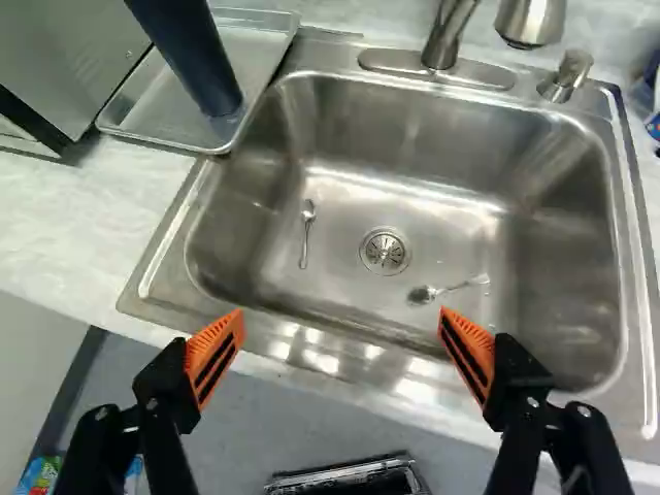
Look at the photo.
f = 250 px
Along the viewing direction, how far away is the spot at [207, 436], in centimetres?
99.8 cm

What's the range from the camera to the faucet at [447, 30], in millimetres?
334 mm

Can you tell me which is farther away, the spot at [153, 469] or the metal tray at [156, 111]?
The metal tray at [156, 111]

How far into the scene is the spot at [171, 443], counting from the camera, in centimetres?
9.0 cm

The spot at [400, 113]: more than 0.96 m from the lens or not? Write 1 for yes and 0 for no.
0

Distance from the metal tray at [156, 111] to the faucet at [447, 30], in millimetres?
460 mm

